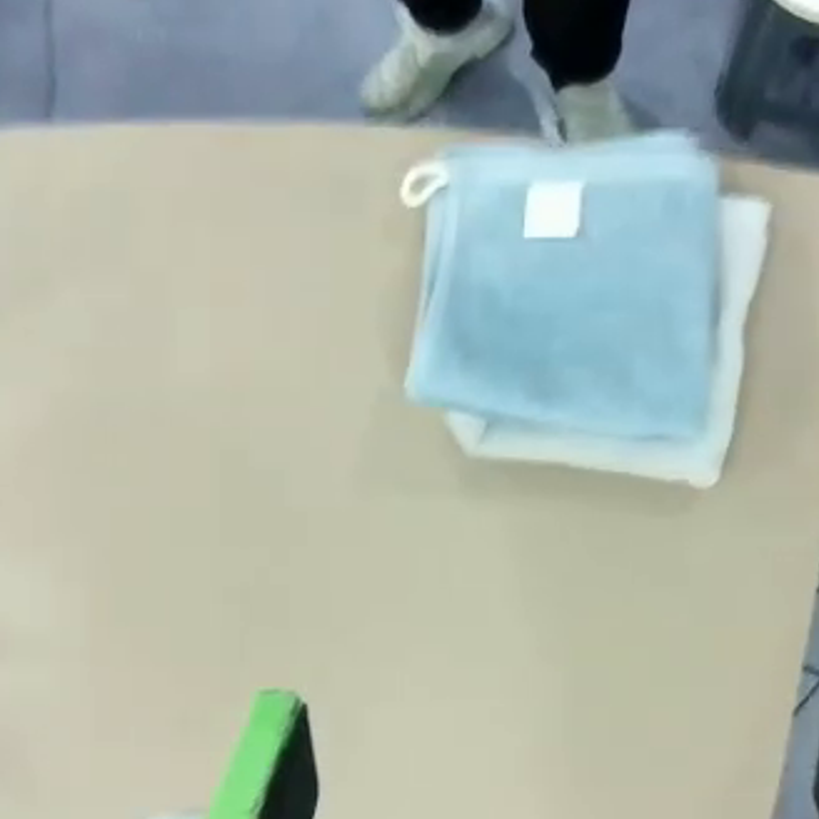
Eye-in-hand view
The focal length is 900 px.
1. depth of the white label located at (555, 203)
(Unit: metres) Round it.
0.52 metres
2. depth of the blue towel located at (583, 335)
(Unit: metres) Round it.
0.50 metres
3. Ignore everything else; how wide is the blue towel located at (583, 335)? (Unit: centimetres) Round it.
17 centimetres
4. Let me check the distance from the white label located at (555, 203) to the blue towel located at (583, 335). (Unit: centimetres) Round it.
9 centimetres
